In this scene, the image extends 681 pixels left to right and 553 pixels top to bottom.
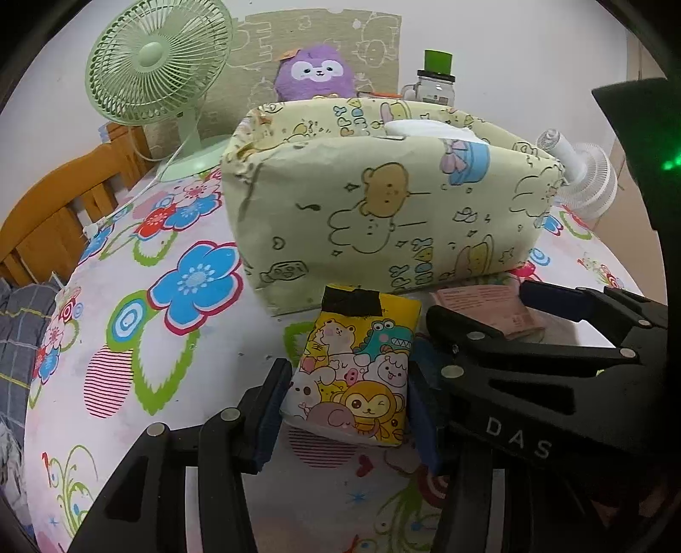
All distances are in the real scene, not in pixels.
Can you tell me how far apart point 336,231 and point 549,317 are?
0.169 m

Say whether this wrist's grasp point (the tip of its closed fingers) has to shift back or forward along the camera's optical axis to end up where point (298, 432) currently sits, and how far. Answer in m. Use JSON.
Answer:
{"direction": "back", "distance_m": 0.019}

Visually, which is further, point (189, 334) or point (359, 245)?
point (189, 334)

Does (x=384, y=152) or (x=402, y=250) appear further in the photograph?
(x=402, y=250)

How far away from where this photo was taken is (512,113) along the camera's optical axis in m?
0.486

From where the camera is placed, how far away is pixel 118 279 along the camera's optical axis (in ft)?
0.588

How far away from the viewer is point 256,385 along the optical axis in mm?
127

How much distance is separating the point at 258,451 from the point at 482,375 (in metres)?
0.071

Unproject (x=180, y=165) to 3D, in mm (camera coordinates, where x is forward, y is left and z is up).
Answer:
(320, 260, 212)

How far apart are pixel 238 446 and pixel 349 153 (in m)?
0.103

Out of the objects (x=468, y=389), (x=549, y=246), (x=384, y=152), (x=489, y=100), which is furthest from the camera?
(x=489, y=100)

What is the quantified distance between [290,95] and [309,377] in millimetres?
448

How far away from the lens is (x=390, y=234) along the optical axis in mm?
115

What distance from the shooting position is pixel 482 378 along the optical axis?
0.067 metres

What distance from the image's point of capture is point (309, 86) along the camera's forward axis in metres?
0.323

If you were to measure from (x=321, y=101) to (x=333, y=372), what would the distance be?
21.3cm

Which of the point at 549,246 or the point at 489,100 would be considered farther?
the point at 489,100

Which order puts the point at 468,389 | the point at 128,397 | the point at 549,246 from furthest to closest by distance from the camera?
the point at 549,246 > the point at 128,397 > the point at 468,389

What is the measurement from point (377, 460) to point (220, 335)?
11.3 centimetres

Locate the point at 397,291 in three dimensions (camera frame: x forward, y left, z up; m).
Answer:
(0.157, -0.033, 0.003)

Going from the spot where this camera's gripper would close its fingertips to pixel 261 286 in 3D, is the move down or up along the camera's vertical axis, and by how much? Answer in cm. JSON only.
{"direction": "up", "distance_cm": 4.1}

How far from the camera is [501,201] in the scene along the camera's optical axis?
11.6 cm

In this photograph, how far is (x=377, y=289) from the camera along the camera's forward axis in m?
0.149

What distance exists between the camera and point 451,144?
3.50 inches

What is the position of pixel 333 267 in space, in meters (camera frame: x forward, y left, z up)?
(0.124, 0.005, 0.014)

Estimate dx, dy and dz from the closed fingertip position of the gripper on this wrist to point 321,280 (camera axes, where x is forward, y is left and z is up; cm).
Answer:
(0.1, 1.1, 4.3)

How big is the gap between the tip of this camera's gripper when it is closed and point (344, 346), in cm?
2.2
